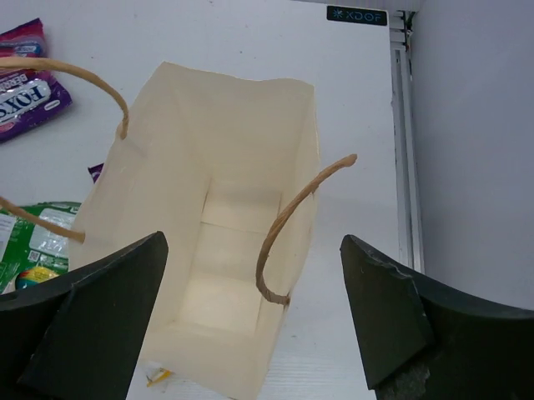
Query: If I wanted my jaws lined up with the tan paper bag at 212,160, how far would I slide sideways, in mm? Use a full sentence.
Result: Taken left-right from the claw, the tan paper bag at 212,160 is located 63 millimetres to the left.
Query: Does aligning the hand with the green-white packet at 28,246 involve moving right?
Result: No.
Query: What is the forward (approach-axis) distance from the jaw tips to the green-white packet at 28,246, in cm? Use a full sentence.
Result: Depth-wise, along the approach, the green-white packet at 28,246 lies in front of the fingers by 13.8 centimetres.
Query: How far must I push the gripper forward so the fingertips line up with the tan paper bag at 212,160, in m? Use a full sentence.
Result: Depth-wise, along the approach, the tan paper bag at 212,160 lies in front of the fingers by 0.217 metres.
